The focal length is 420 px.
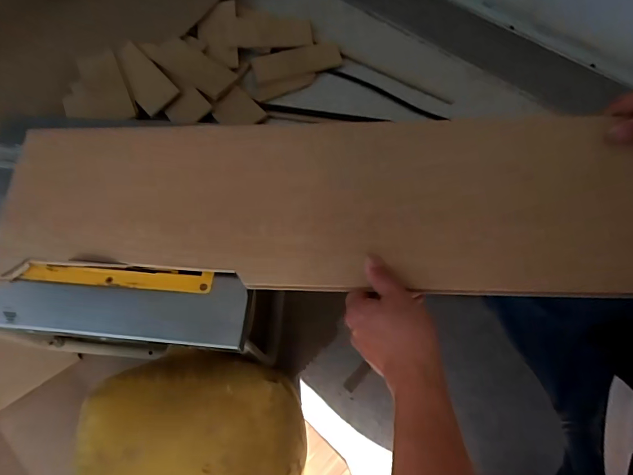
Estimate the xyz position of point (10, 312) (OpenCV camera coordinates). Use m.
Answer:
(-0.345, 0.084, 0.471)

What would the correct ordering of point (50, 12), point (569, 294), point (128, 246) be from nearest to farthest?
point (569, 294), point (128, 246), point (50, 12)

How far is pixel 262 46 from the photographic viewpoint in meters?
1.01

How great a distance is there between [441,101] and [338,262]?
0.65 meters

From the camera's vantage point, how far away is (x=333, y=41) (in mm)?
1045

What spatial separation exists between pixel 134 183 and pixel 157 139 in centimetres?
6.3

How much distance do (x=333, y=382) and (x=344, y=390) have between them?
0.02m

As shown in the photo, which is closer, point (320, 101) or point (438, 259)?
point (438, 259)

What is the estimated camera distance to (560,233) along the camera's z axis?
43.5 cm

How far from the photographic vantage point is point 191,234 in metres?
0.48

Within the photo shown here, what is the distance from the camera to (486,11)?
3.347 ft

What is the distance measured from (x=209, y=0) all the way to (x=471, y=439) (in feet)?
3.99

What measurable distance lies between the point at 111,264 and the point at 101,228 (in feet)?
0.16

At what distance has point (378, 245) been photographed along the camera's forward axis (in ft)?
1.49

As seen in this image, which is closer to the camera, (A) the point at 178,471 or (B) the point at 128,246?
(A) the point at 178,471

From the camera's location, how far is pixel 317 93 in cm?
94.1

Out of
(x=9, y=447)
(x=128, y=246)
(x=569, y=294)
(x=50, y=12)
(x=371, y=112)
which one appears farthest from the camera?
(x=50, y=12)

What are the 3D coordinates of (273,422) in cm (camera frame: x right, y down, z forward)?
(-4.9, 20.9, 47.2)

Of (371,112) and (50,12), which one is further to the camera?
(50,12)

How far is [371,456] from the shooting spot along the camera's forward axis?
0.64 metres

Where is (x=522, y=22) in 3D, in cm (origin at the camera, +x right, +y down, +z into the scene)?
(49.9, -51.9, 100.8)

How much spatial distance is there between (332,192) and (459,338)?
41.4 centimetres

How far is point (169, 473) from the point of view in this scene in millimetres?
418
